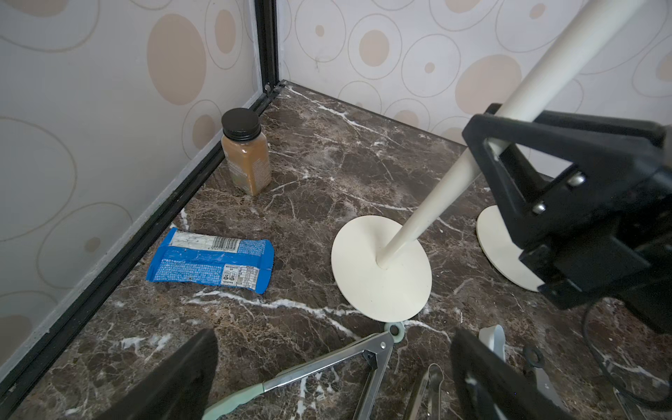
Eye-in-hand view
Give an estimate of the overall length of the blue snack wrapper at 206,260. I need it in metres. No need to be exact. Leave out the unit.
0.13
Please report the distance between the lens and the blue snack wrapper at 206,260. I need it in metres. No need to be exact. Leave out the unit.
0.27
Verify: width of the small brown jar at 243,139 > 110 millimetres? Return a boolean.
false
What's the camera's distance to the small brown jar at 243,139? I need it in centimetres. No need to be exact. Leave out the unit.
27
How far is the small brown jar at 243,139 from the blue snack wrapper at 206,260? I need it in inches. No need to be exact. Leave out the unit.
5
